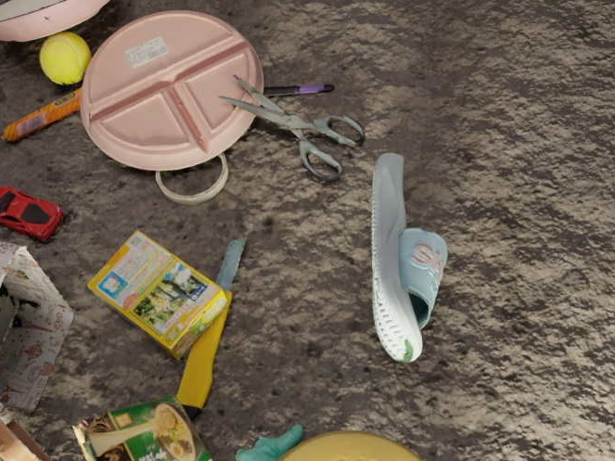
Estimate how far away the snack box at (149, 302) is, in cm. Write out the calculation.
Edge pixels: (113, 254), (205, 329)
Physical size across the line of sight ≈ 12.9 cm
Apparent size = √((205 − 113)² + (329 − 254)²) = 119 px
Focal length ≈ 850 px
Depth = focal length × physical size ÷ apparent size = 850 × 12.9 ÷ 119 = 92.1 cm
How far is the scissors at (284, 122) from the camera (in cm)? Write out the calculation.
Edge pixels: (220, 96), (342, 172)
Physical size across the line of sight ≈ 16.7 cm
Apparent size = √((342 − 220)² + (172 − 96)²) = 144 px
Depth = focal length × physical size ÷ apparent size = 850 × 16.7 ÷ 144 = 98.6 cm
